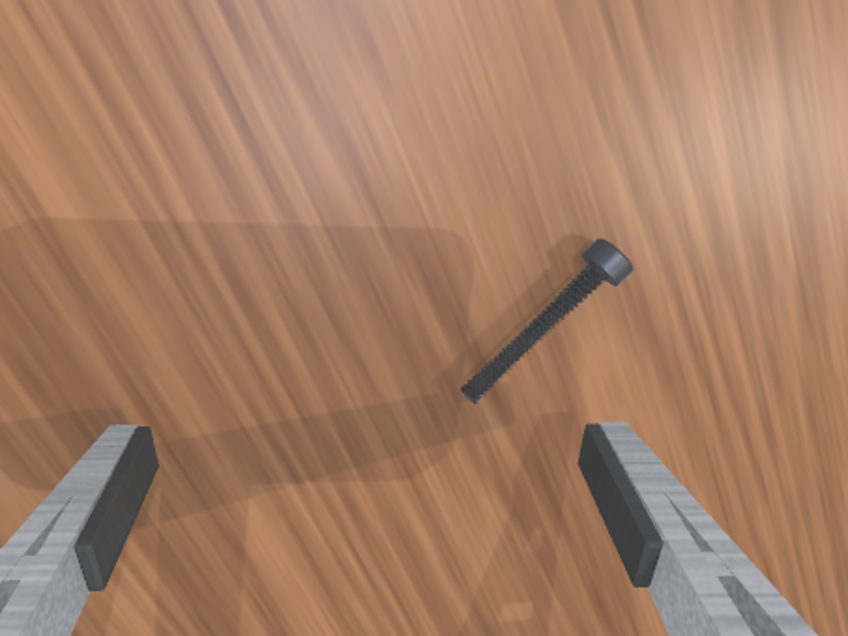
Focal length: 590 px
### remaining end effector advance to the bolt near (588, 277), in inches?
approximately 0.5 inches

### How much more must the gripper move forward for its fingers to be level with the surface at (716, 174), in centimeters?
approximately 2.3 centimeters

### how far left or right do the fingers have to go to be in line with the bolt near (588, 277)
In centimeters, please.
3.5 centimeters right

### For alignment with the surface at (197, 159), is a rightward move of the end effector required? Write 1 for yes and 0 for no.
0

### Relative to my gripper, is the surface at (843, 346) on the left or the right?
right

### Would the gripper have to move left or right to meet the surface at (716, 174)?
right

